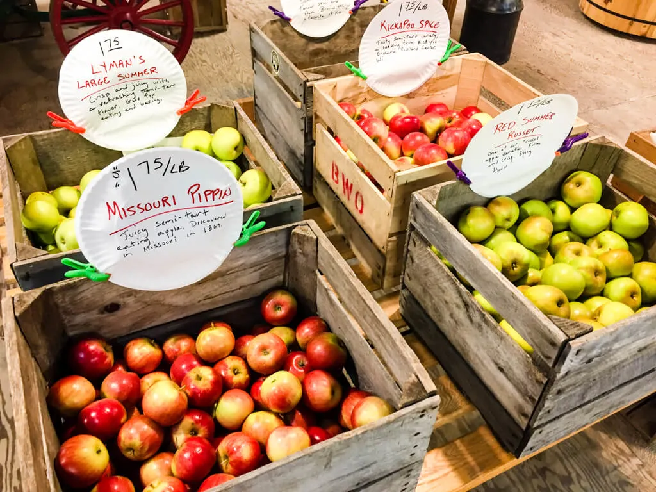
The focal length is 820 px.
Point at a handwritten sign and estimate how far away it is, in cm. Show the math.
Location: (159, 218)
Edges: (78, 239), (242, 198)
Size in pixels = √((242 − 78)² + (239 − 198)²) = 169 px
Physical size ≈ 22.9 cm
Distance = focal length × physical size / size in pixels = 820 × 22.9 / 169 = 111.1 cm
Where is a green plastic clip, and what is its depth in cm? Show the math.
Location: (83, 271)
Edges: (61, 262), (109, 278)
Size in pixels = √((109 − 61)² + (278 − 262)²) = 51 px
Physical size ≈ 6.8 cm
Distance = focal length × physical size / size in pixels = 820 × 6.8 / 51 = 109.3 cm
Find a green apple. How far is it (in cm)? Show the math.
Location: (565, 279)
Edges: (544, 268), (584, 289)
Size in pixels = √((584 − 544)² + (289 − 268)²) = 45 px
Physical size ≈ 7.0 cm
Distance = focal length × physical size / size in pixels = 820 × 7.0 / 45 = 127.6 cm
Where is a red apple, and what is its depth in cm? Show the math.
Location: (102, 418)
Edges: (78, 425), (126, 412)
Size in pixels = √((126 − 78)² + (425 − 412)²) = 50 px
Physical size ≈ 6.8 cm
Distance = focal length × physical size / size in pixels = 820 × 6.8 / 50 = 111.5 cm
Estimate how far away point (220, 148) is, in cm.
149.0
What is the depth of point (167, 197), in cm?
110.2
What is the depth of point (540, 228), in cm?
137.8
